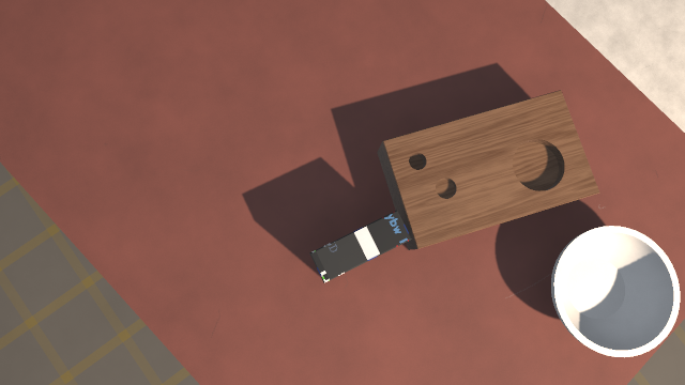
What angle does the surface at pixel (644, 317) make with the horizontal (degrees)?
~52°
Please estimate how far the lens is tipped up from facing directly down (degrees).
~9°
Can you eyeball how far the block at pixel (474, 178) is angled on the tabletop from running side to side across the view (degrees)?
~17°
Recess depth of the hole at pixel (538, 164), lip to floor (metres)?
~0.009 meters
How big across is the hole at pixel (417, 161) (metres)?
~0.013 meters
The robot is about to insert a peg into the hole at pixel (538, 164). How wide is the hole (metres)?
~0.040 meters
